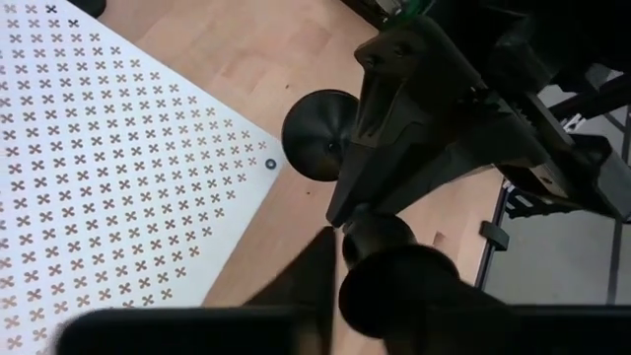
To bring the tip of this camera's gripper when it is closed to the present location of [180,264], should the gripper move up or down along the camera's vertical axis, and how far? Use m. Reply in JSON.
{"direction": "down", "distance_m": 0.038}

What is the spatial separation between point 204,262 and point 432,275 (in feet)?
0.623

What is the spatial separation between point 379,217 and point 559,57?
8.8cm

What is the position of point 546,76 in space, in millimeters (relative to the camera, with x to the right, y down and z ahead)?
(84, -38, 115)

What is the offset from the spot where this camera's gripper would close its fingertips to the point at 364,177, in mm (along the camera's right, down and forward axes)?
(8, -20, 17)

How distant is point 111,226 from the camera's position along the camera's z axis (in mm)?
208

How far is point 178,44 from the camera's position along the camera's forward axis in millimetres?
396

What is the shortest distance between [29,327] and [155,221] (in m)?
0.086

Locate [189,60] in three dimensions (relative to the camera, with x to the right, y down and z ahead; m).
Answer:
(-0.160, -0.150, 0.396)

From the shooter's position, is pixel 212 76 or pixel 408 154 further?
pixel 212 76

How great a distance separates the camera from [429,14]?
0.358 feet

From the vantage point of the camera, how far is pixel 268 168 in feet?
0.837

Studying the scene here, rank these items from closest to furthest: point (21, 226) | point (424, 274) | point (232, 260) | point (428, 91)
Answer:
point (424, 274)
point (428, 91)
point (21, 226)
point (232, 260)

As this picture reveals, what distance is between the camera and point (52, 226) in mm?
197

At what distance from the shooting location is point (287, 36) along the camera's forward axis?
457 millimetres

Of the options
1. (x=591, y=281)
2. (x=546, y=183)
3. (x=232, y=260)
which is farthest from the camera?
(x=591, y=281)

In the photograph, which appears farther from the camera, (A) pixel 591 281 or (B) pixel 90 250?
(A) pixel 591 281

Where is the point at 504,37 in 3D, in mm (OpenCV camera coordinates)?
(67, -51, 113)

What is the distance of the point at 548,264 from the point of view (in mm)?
1683

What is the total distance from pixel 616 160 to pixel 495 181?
0.441 metres

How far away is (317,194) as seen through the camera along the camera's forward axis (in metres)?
0.416

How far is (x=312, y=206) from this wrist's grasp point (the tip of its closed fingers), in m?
0.300

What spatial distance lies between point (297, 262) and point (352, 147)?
0.075 metres

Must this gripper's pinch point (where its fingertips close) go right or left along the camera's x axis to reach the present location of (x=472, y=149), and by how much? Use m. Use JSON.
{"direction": "right", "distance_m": 0.052}

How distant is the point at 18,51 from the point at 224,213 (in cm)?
17.5

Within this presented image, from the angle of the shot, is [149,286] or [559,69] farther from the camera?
[149,286]

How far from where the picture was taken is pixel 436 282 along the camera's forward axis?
6.5 centimetres
